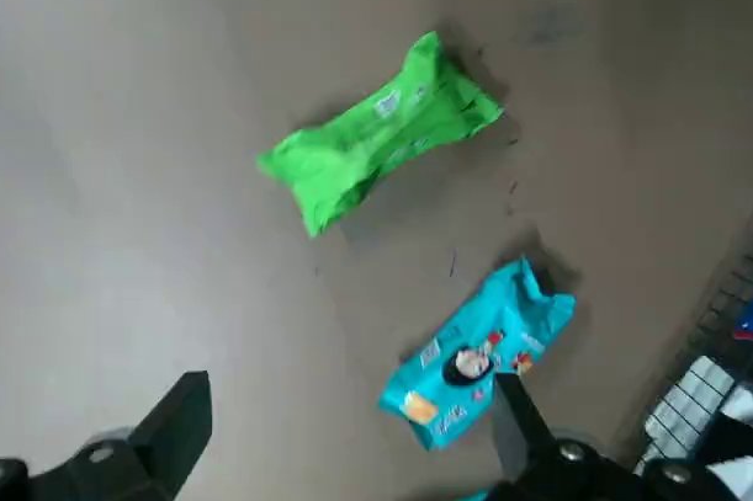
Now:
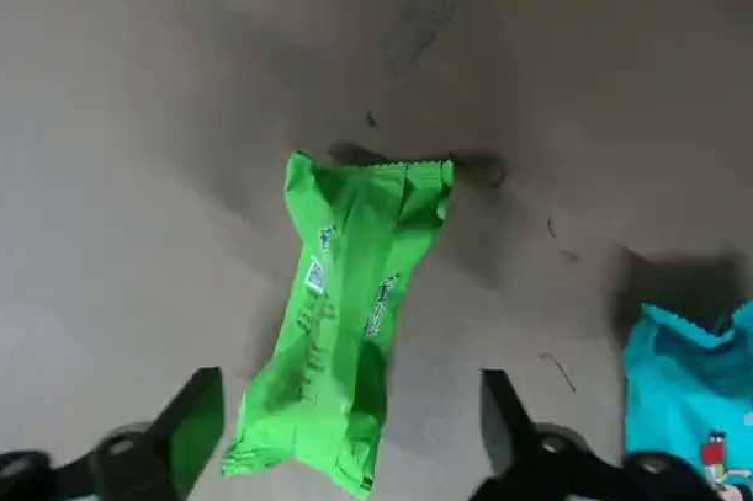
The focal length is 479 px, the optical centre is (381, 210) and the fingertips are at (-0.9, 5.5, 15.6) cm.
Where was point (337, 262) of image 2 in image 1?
[416, 107]
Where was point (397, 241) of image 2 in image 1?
[447, 125]
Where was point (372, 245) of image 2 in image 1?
[435, 116]
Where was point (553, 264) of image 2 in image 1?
[497, 207]
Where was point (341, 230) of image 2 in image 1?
[431, 94]
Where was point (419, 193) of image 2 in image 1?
[474, 112]
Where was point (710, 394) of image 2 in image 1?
[516, 314]
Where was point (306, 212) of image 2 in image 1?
[416, 68]
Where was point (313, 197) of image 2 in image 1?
[428, 65]
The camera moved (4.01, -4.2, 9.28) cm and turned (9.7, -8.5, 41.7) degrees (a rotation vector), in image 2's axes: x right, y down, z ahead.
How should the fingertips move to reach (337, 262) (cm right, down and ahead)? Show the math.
Same point in image 1: (416, 107)
Lens distortion: small
Corrected for the turn = (416, 107) rotated by (-9.7, 8.5, -41.7) degrees = (432, 160)
Parallax in y = 160 - 262 = -102 px
Pixels from centre = 160 - 210 = -50 px
Depth = (focal length × move down - pixels from centre × move ahead) / parallax = (479 × (-4.2) - (-50) × 9.28) / (-102) = (-2011.8 - (-464)) / (-102) = -1547.8 / (-102) = 15.2 cm
Right of the camera = (x - centre x) × depth / focal length = (337 - 381) × 15.2 / 479 = -1.4 cm
Down from the camera = (y - centre y) × depth / focal length = (262 - 210) × 15.2 / 479 = 1.7 cm
Offset = (right, down, depth) - fingertips = (-1.4, 1.7, 15.2) - (-0.9, 5.5, 15.6) = (-0.5, -3.8, -0.4) cm
If I closed now, would that point be between the fingertips? no
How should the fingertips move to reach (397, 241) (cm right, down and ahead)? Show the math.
Same point in image 1: (447, 125)
Lens distortion: small
Corrected for the turn = (447, 125) rotated by (-9.7, 8.5, -41.7) degrees = (467, 152)
Parallax in y = 152 - 241 = -89 px
Pixels from centre = 152 - 210 = -58 px
Depth = (focal length × move down - pixels from centre × move ahead) / parallax = (479 × (-4.2) - (-58) × 9.28) / (-89) = (-2011.8 - (-538.24)) / (-89) = -1473.56 / (-89) = 16.6 cm
Right of the camera = (x - centre x) × depth / focal length = (397 - 381) × 16.6 / 479 = 0.6 cm
Down from the camera = (y - centre y) × depth / focal length = (241 - 210) × 16.6 / 479 = 1.1 cm
Offset = (right, down, depth) - fingertips = (0.6, 1.1, 16.6) - (-0.9, 5.5, 15.6) = (1.5, -4.4, 1.0) cm
If I closed now, would that point be between the fingertips? no
